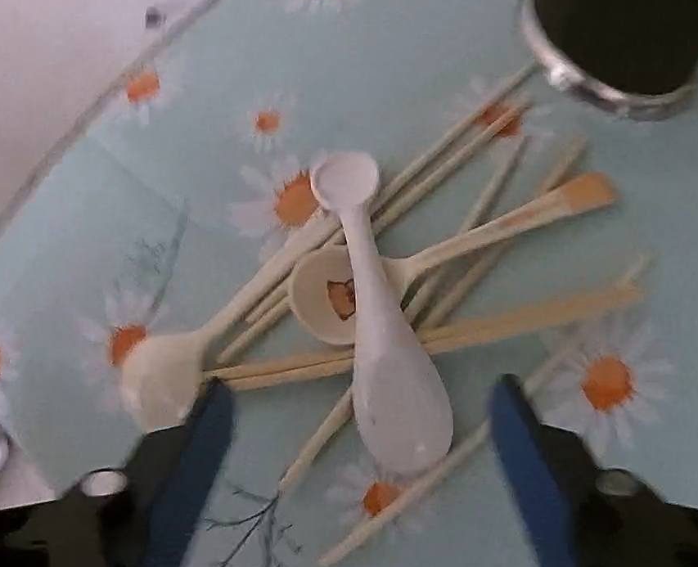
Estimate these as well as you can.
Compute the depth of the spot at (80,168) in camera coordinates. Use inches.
About 9 in.
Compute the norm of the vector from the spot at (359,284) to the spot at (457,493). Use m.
About 0.09 m.
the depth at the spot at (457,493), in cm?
About 17 cm.
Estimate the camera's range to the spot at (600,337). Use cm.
About 18 cm.
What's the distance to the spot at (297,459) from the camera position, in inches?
About 7 in.
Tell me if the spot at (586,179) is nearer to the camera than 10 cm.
No.
